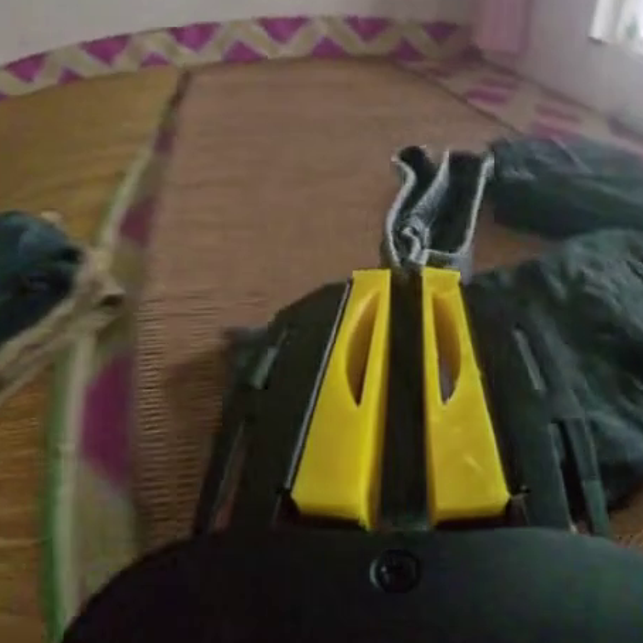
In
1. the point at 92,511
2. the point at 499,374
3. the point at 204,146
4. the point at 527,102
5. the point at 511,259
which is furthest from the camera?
the point at 527,102

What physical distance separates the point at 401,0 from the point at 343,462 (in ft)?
7.235

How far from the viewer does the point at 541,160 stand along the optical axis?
603 millimetres

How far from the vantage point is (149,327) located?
497 mm

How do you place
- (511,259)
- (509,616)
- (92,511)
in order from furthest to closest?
(511,259) → (92,511) → (509,616)

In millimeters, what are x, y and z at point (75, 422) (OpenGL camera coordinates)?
(-279, -118, -411)

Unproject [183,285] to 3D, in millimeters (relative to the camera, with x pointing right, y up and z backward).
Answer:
(-194, 46, -549)

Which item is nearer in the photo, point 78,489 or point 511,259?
point 78,489

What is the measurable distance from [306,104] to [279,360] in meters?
1.203

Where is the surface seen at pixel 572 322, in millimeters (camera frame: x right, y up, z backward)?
(306, -8, -428)

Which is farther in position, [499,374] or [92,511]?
[92,511]

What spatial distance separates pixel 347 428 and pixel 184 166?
863mm

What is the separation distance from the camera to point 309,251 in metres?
0.595

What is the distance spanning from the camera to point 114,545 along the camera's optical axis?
13.00 inches

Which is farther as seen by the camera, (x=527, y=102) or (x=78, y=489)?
(x=527, y=102)

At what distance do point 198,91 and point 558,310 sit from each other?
1321 millimetres

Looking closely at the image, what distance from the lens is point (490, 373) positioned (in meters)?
0.081

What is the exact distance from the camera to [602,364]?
0.387 metres

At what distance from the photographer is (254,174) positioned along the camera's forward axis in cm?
77.2

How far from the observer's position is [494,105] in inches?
45.35

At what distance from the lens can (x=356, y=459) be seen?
0.073m

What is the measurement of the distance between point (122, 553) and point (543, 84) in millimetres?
2119

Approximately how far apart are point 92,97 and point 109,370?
52.56 inches
